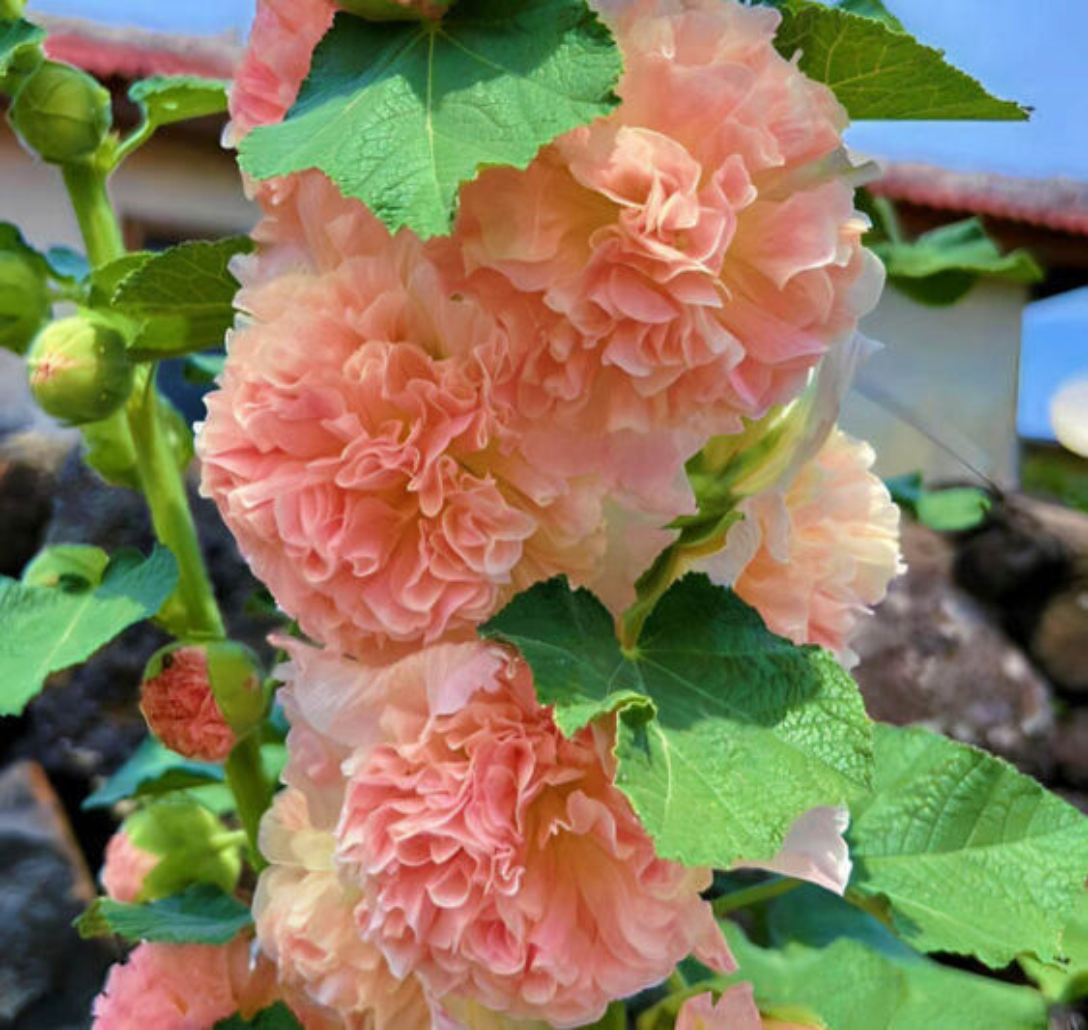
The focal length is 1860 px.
> Who is nearer to the camera, the rock near (951, 661) or the double hollyhock bloom near (464, 847)?
Options: the double hollyhock bloom | the rock
the double hollyhock bloom
> What is the depth value of the green leaf near (698, 715)?
Options: 15.2 cm | 24.6 cm | 9.4 cm | 39.8 cm
39.8 cm
> How far from the double hollyhock bloom near (464, 847) is the rock near (951, 661)?
Options: 131.6 cm | 77.2 cm
131.6 cm
> In this photo, does the spot at (617, 240) lie less than 20 cm from the point the shot was taken from?
Options: Yes | No
No
> What is the distance between the camera and the spot at (358, 428)?
Options: 27.1 cm | 58.2 cm | 39.7 cm
39.7 cm
